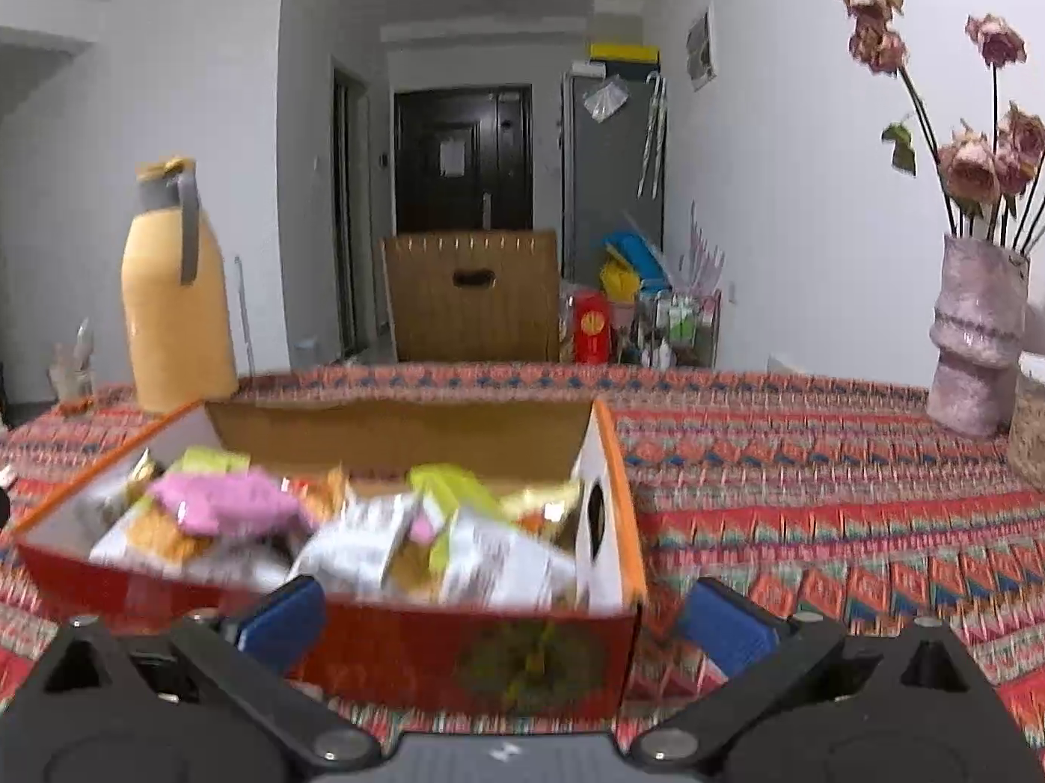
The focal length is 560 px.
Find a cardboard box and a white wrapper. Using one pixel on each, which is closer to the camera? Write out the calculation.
Cardboard box: pixel (428, 657), depth ≈ 20.3 cm
White wrapper: pixel (499, 566), depth ≈ 23.2 cm
Depths: 20.3 < 23.2
Answer: cardboard box
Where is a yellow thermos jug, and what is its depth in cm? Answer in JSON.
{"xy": [175, 293], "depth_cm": 54.4}
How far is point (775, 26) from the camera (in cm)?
111.3
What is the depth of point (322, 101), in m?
2.773
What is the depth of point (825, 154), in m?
1.033
